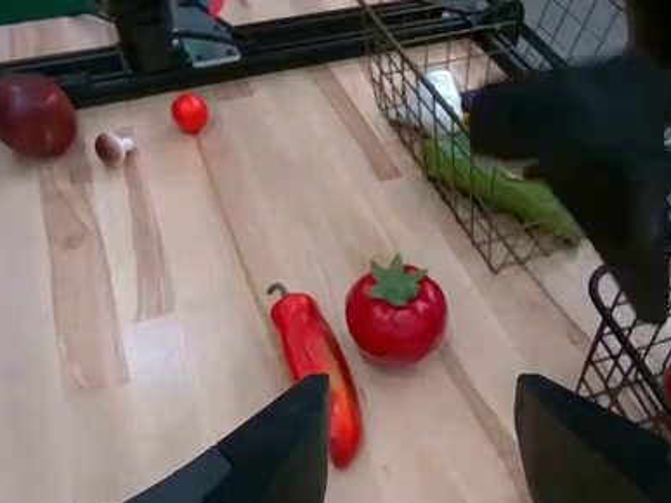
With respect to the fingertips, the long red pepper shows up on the left side of the frame.
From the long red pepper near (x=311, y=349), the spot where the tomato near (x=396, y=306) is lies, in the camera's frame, 5.5 cm to the right, 2.8 cm up and 0.9 cm back.
